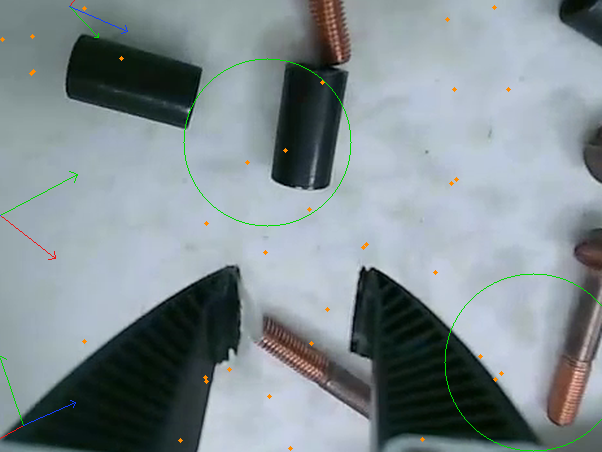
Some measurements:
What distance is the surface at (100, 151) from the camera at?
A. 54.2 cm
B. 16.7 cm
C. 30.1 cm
B.
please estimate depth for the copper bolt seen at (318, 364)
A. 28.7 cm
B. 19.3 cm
B.
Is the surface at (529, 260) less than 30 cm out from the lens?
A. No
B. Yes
B.
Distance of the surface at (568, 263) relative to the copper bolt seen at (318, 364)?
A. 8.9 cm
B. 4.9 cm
A.
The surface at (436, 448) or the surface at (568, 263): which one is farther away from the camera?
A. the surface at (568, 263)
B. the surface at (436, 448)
A.
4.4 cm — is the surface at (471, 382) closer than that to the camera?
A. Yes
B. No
B.
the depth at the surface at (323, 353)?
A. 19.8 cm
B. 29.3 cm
A.
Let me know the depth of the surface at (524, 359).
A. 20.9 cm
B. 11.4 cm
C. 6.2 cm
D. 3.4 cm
A.
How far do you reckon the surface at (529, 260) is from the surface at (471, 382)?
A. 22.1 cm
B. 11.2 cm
B.
